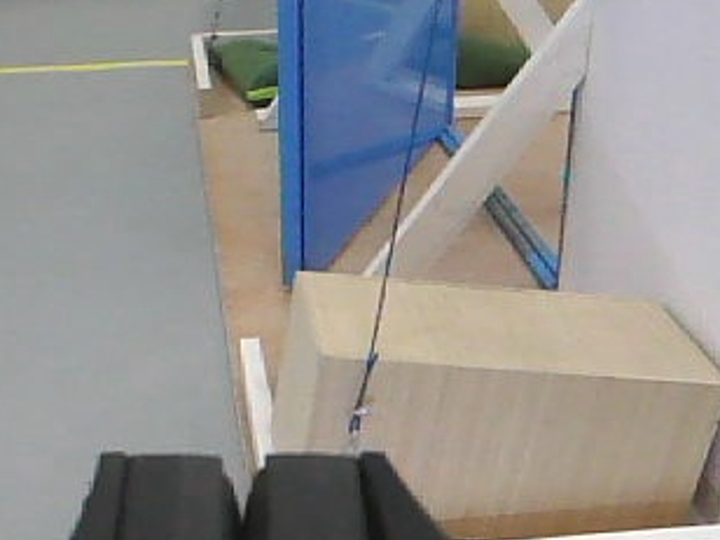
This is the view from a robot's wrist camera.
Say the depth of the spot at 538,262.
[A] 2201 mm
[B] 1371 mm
[A] 2201 mm
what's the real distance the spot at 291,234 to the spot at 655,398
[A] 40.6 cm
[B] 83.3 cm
[B] 83.3 cm
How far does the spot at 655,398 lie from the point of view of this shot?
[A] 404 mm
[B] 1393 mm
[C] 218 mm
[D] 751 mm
[B] 1393 mm
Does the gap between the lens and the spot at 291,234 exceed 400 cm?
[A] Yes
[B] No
[B] No
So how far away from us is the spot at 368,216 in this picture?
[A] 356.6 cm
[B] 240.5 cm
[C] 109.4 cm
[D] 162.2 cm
[B] 240.5 cm
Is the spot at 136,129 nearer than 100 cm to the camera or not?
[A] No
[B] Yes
[A] No
